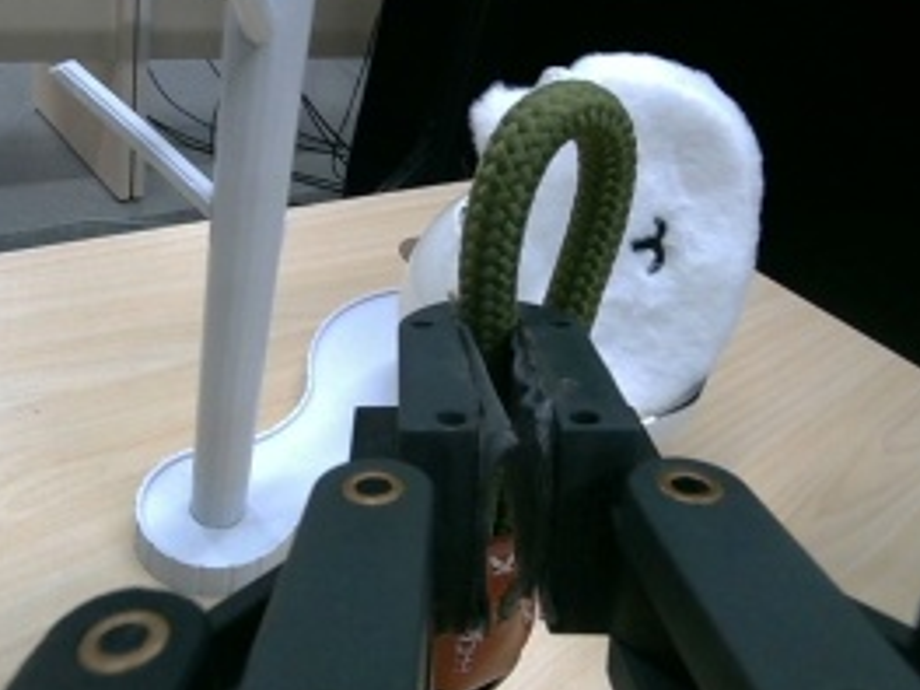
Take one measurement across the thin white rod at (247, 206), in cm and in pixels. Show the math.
Actual span ≈ 1.8 cm
Edge pixels: (214, 202), (283, 212)
Apparent span = √((283 - 214)² + (212 - 202)²) = 70 px
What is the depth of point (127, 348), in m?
0.359
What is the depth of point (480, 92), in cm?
136.9
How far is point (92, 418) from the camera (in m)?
0.319
